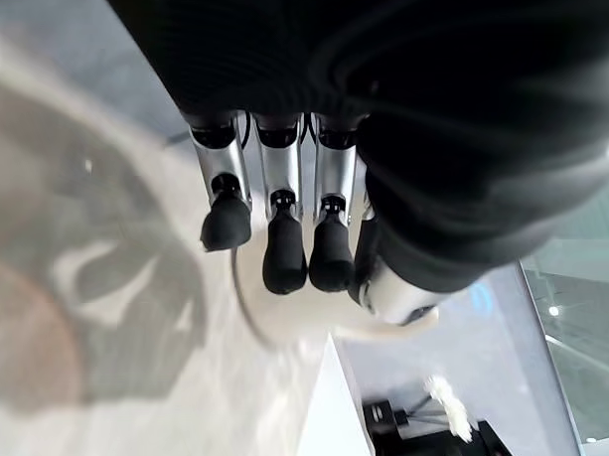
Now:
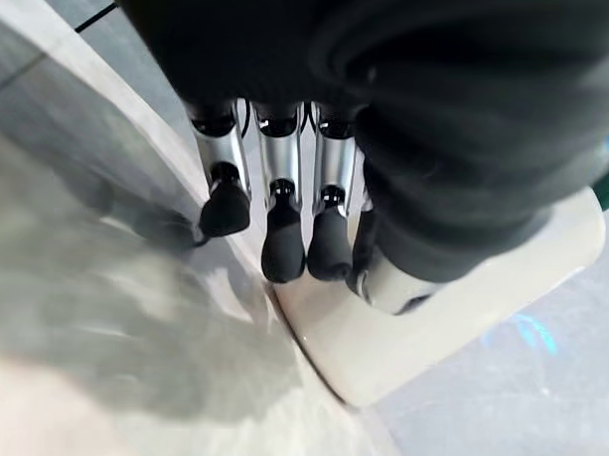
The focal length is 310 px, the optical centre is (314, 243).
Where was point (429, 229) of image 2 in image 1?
on the gripper
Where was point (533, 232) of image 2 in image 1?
on the gripper
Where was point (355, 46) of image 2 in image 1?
on the gripper
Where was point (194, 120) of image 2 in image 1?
on the gripper
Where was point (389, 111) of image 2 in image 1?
on the gripper
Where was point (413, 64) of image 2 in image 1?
on the gripper
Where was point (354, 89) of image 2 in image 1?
on the gripper
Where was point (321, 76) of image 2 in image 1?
on the gripper
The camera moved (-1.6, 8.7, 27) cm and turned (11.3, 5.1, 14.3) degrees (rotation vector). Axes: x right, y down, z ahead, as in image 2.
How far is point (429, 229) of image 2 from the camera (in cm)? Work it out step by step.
Same point in image 1: it moves with the camera, so can't triangulate
Depth by eye ≈ 6.9 cm
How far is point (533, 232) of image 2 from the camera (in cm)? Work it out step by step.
Same point in image 1: it moves with the camera, so can't triangulate
Depth by eye ≈ 6.9 cm
